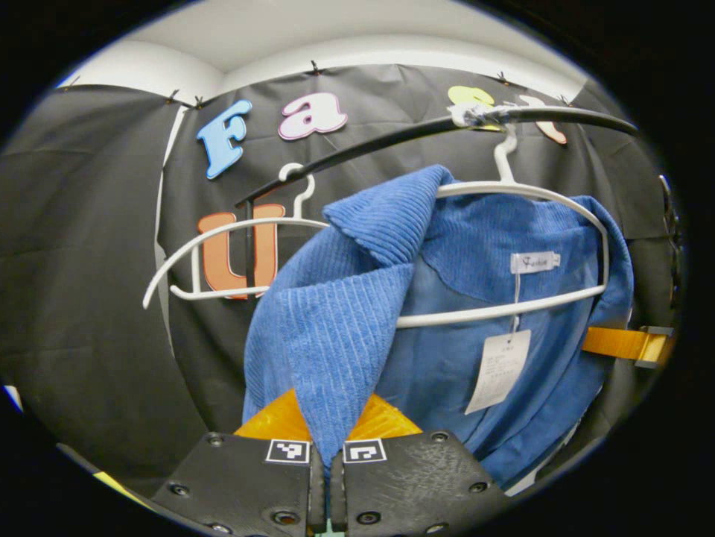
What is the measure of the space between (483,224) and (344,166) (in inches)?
21.03

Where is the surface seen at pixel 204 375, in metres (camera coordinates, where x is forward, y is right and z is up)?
(0.617, -0.517, -0.424)

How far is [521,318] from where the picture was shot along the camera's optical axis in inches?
5.87

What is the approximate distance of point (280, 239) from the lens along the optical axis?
0.601 metres

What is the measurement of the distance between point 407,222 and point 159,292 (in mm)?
826

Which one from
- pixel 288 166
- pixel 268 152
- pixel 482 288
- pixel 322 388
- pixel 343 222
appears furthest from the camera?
pixel 268 152

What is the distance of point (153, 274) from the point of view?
0.562m

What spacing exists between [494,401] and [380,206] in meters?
0.215

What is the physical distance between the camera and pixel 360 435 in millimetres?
70

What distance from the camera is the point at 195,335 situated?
611 millimetres

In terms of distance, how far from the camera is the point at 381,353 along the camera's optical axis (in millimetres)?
95

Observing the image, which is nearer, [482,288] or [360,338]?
[360,338]

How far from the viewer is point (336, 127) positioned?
0.588 m

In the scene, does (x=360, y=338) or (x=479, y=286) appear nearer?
(x=360, y=338)

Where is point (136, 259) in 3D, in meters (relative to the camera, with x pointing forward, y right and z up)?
(0.506, -0.688, 0.036)

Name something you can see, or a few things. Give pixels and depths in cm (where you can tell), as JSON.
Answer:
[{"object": "white hanger", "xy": [509, 309]}, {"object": "blue shirt", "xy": [337, 327], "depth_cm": 9.9}, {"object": "dark rail", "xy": [389, 139], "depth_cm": 19.4}]

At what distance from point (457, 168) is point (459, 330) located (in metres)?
0.547

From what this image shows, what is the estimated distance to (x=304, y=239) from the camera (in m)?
0.594
